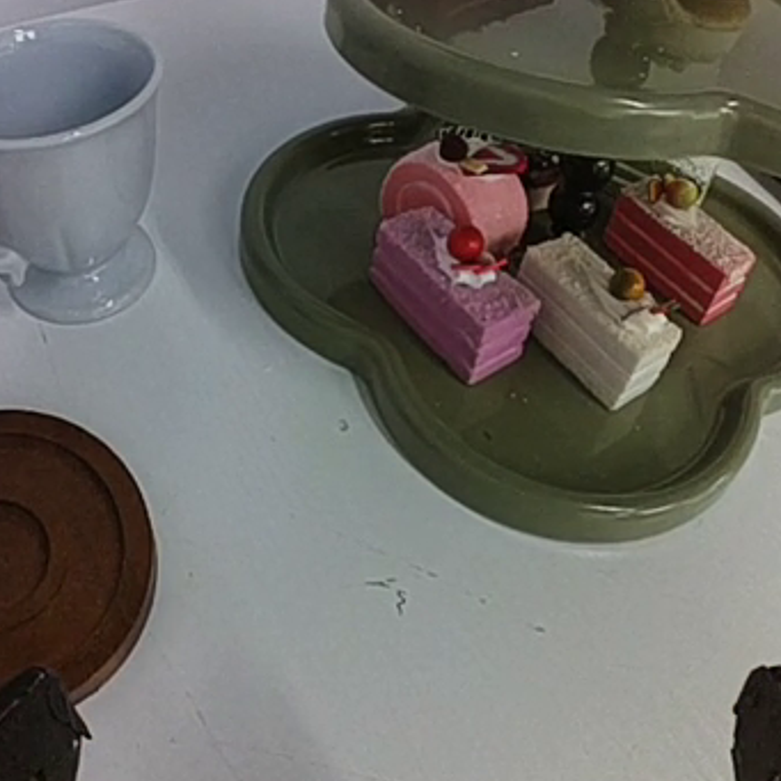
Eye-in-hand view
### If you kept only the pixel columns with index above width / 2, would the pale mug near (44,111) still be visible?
no

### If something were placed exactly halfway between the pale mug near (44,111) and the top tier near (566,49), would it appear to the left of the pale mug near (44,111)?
no

